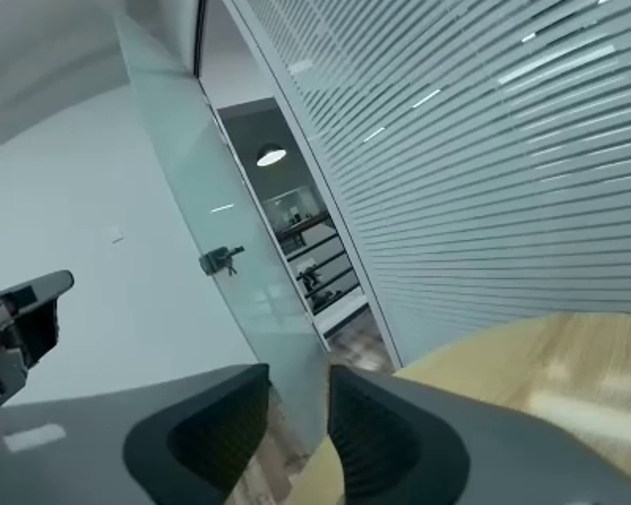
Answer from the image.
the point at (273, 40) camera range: 61 centimeters
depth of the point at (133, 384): 122 centimeters
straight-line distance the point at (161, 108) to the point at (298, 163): 469 centimeters
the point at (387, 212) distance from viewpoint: 63 centimeters
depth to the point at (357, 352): 169 centimeters
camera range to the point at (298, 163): 523 centimeters
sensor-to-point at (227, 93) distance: 166 centimeters
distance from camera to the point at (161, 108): 77 centimeters
